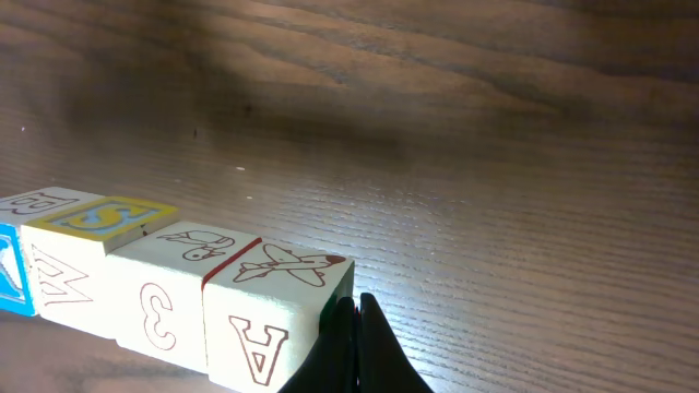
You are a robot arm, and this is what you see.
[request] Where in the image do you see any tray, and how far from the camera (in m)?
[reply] No tray in view, so I can't say.
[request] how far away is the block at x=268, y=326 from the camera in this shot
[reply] Roughly 0.081 meters from the viewpoint.
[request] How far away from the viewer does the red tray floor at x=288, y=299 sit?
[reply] I don't see the red tray floor anywhere in the frame.
